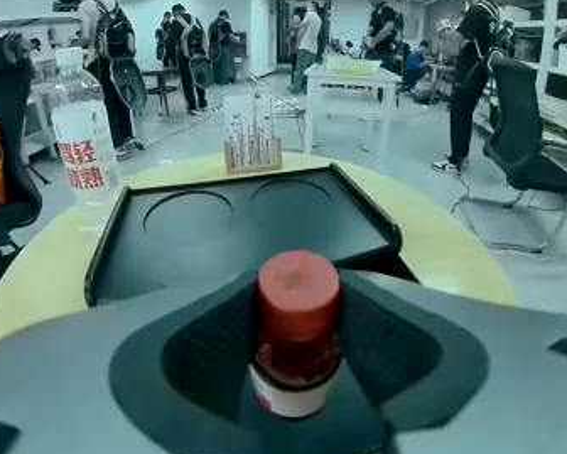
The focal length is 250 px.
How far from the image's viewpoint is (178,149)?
2.298 metres

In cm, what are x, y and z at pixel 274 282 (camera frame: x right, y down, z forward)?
(-0.4, 2.2, 10.4)

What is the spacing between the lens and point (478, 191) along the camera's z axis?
1673 millimetres

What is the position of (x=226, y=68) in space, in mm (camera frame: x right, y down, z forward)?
(-1113, -2887, 4049)

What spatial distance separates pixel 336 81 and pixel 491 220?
4.502 ft

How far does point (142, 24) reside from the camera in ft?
12.365

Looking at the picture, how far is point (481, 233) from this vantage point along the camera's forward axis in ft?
4.394

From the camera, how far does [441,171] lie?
1950mm

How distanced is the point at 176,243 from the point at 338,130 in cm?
282.0

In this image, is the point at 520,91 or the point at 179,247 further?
the point at 520,91

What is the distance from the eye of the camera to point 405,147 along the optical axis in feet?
7.719

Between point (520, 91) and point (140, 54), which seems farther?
point (140, 54)

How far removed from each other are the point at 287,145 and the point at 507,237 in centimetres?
193.4

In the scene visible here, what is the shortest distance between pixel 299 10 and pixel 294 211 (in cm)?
553.9

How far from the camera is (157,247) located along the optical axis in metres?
0.206

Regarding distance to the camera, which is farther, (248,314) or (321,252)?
(321,252)

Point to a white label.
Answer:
(292, 402)

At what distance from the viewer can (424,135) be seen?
2.587 meters
